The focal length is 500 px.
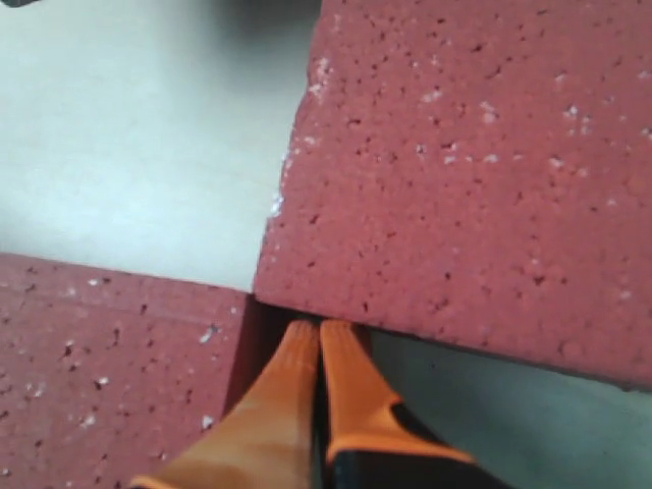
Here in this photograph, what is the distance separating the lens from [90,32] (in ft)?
0.66

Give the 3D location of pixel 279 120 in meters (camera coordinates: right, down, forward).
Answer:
(-0.016, -0.036, 0.176)

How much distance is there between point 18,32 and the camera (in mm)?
209

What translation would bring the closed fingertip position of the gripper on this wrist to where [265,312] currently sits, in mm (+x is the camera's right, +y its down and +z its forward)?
(-14, -9, 7)

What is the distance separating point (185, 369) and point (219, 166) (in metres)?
0.08

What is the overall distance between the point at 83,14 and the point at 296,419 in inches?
7.71

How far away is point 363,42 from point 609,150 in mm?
61

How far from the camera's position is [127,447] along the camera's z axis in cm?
11.1

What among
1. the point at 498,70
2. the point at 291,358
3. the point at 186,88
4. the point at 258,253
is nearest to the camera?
the point at 291,358

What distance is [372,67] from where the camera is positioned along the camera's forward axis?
12.2 cm

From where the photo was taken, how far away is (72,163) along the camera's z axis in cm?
18.8

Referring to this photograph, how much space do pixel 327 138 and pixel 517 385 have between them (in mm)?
86

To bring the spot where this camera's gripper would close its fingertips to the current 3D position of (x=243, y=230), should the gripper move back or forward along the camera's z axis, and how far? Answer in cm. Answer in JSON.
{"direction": "forward", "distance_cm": 4.8}

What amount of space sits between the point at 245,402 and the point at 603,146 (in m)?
0.09

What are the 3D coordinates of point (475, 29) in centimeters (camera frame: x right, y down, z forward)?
(3.6, -4.6, 11.9)

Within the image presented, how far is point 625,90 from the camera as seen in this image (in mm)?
108

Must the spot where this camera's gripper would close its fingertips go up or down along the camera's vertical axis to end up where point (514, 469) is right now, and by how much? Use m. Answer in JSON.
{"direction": "down", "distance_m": 0.034}

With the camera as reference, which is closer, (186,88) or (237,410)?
(237,410)

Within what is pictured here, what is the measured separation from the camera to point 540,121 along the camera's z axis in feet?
0.36

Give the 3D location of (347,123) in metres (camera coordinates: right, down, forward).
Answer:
(0.006, -0.024, 0.120)

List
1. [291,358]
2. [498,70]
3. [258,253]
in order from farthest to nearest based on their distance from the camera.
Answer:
[258,253], [498,70], [291,358]

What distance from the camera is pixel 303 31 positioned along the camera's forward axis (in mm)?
183

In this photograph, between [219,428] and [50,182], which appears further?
[50,182]

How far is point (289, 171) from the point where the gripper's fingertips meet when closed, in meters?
0.04

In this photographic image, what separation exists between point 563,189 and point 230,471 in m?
0.08

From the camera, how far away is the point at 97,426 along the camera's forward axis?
113 mm

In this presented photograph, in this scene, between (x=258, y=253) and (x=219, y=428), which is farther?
(x=258, y=253)
